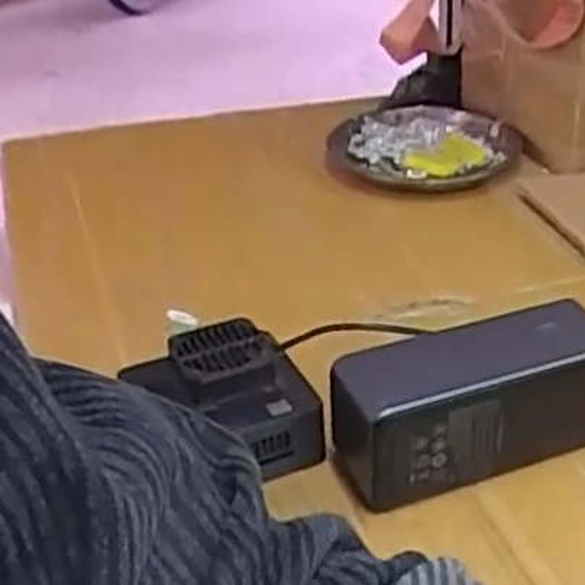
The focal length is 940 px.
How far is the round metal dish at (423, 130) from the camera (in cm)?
72.1
